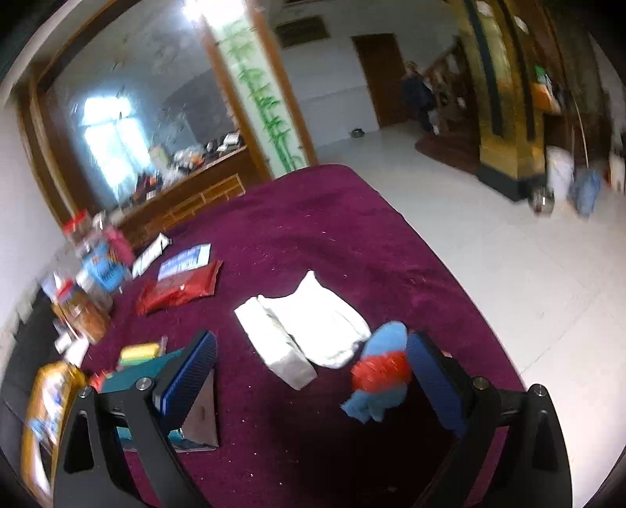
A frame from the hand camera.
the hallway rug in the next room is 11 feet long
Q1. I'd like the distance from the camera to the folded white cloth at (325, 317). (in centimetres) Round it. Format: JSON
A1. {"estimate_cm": 20}

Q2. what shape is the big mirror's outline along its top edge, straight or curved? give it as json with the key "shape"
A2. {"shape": "curved"}

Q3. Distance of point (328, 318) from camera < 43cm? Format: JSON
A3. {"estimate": true}

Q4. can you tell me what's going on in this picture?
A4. a gripper with blue-padded jaws is over a table with a dark purple cover, with a white cloth, a blue and red soft item and some packets on it, in a room with a big mirror and a pale shiny floor.

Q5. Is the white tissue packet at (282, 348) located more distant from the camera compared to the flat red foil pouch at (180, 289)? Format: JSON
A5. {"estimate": false}

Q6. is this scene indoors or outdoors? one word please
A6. indoors

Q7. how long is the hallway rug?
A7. the hallway rug is 11 feet long.

